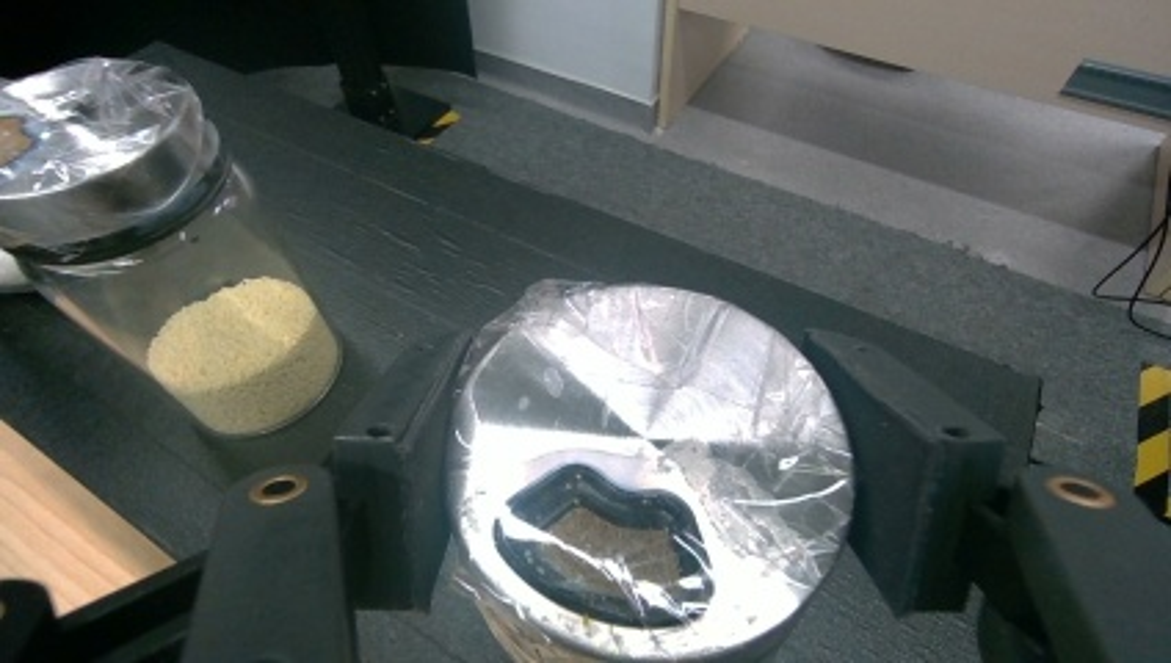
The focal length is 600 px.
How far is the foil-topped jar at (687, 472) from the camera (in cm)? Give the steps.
True size ≈ 5.3 cm
Endpoints: (448, 472), (849, 472)
Size in the image = 849 - 448 = 401 px
Distance from the camera = focal length * true size / size in the image = 600 * 5.3 / 401 = 7.9 cm
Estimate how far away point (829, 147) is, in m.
1.673
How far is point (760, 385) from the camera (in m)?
0.086
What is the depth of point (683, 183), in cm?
161.8
